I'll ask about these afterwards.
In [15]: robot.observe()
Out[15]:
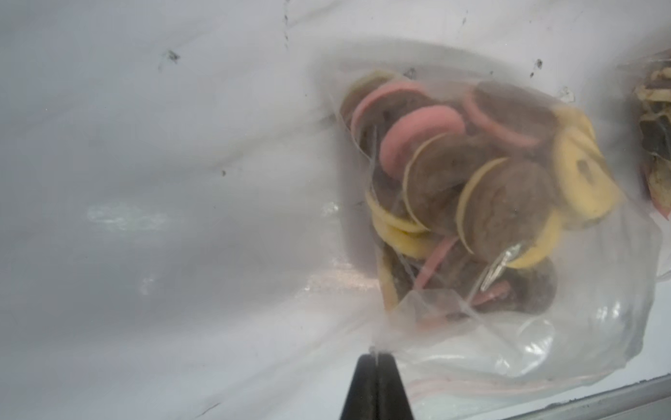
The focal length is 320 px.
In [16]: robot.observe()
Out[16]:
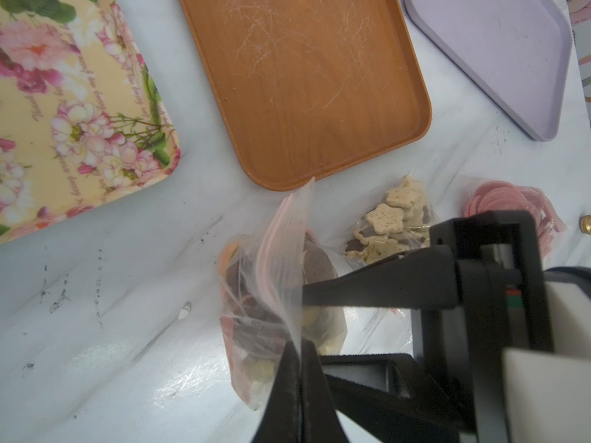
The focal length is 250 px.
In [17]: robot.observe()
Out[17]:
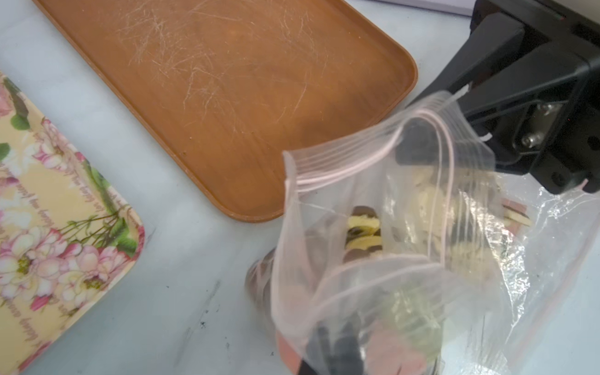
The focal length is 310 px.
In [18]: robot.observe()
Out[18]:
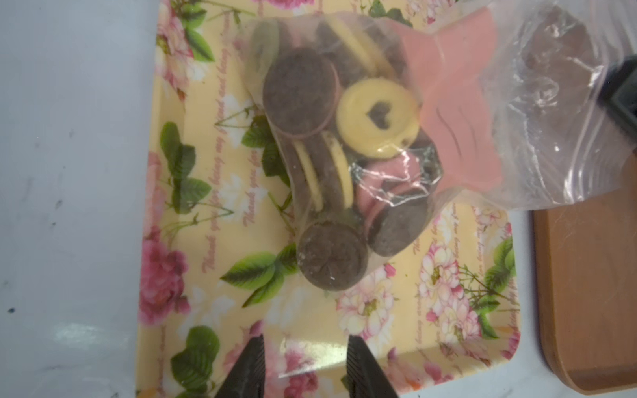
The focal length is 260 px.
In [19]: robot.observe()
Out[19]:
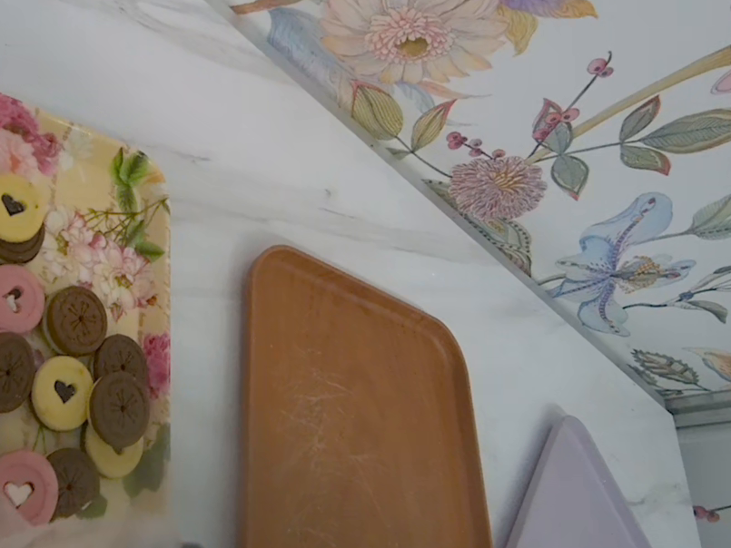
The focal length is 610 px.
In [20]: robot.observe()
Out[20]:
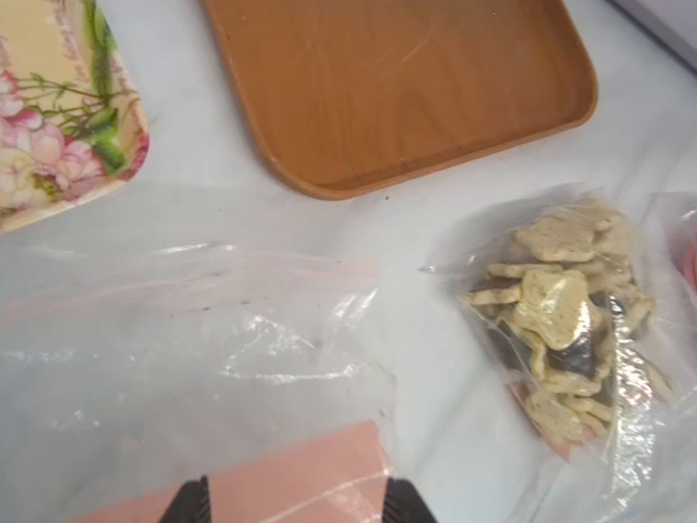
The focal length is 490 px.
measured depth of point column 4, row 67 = 16.1 centimetres
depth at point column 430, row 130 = 24.3 centimetres
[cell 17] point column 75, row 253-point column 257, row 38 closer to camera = point column 75, row 253
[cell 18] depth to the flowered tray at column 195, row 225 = 11.4 centimetres
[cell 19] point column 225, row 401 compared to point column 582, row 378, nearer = point column 225, row 401
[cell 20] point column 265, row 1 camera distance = 21.7 centimetres
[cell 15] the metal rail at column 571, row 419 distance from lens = 20.4 centimetres
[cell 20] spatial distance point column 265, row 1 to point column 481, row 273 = 15.5 centimetres
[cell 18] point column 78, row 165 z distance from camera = 10.2 centimetres
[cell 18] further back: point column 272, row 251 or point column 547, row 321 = point column 547, row 321
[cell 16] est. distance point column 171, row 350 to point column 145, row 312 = 3.1 centimetres
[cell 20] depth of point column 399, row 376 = 20.8 centimetres
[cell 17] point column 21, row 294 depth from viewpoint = 18.8 centimetres
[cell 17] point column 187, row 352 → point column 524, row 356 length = 20.8 centimetres
